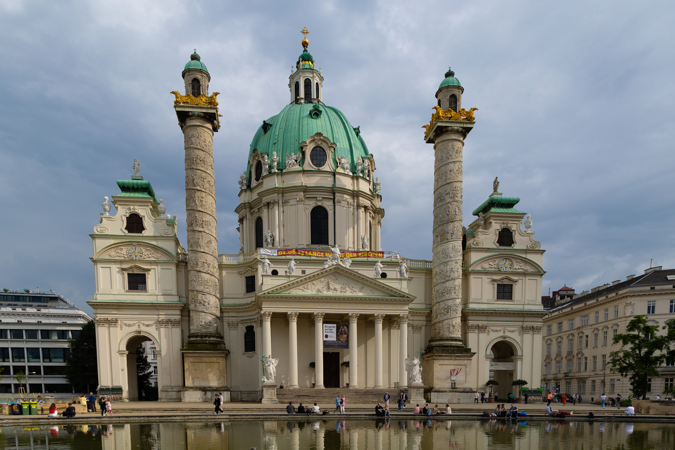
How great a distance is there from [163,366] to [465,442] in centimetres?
3010

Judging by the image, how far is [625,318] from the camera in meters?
51.2

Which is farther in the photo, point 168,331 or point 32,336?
point 32,336

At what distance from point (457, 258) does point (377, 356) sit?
35.3 feet

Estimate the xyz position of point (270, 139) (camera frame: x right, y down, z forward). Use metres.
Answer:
(-7.37, -9.38, 54.06)

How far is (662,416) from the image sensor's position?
31516 mm

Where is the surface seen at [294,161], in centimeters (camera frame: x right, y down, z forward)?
(-447, -659, 5116)

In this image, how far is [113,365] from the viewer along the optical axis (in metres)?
41.2

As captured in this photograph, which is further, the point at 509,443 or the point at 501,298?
the point at 501,298

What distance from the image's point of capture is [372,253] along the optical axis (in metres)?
46.3

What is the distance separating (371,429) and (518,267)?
94.0 feet

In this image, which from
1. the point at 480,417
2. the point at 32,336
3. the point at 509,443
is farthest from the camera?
the point at 32,336

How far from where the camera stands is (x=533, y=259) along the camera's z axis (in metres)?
46.9

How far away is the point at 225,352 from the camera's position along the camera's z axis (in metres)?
39.8

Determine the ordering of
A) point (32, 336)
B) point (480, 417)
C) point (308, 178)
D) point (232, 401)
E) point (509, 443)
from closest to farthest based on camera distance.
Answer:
1. point (509, 443)
2. point (480, 417)
3. point (232, 401)
4. point (308, 178)
5. point (32, 336)

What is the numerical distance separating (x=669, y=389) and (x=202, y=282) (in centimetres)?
3788

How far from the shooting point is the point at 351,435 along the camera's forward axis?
70.0 ft

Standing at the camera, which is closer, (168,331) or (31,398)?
(31,398)

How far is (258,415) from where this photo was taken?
2850 centimetres

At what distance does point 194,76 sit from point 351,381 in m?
28.8

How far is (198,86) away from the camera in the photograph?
42.4 metres

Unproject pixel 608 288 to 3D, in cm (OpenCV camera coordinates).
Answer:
(3333, 783, 6075)

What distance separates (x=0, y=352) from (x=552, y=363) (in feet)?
256
